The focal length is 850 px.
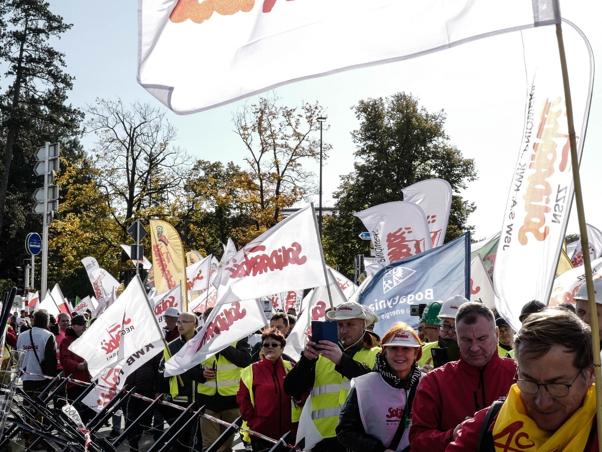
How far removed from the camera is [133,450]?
27.5 feet

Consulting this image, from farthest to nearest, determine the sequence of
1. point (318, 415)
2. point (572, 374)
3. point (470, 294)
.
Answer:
point (470, 294)
point (318, 415)
point (572, 374)

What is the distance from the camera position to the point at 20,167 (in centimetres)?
5074

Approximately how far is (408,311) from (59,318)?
513 inches

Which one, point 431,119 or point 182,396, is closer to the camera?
point 182,396

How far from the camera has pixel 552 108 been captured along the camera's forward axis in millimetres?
5921

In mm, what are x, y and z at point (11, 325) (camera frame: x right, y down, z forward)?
(-6558, 2266, 19368)

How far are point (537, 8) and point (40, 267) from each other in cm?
5336

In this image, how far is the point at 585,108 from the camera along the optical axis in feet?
17.5

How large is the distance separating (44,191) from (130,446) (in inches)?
814

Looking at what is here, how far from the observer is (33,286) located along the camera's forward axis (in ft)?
168

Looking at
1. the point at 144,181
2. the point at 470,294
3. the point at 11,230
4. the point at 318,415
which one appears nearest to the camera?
the point at 318,415

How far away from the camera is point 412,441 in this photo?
481 cm

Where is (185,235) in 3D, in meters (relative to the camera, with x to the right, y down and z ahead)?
(-5.46, 0.44, 40.37)

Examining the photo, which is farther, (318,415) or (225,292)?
(225,292)

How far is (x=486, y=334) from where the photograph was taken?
4.86 meters

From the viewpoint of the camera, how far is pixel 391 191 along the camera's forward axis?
55.1 meters

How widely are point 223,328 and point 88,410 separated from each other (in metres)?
5.94

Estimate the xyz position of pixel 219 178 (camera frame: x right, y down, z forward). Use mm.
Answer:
(-3868, -2243, 40741)

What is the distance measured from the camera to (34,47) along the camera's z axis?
42.3 m

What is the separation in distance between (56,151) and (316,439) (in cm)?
2214

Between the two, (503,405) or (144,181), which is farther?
(144,181)

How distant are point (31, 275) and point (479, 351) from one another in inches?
1561
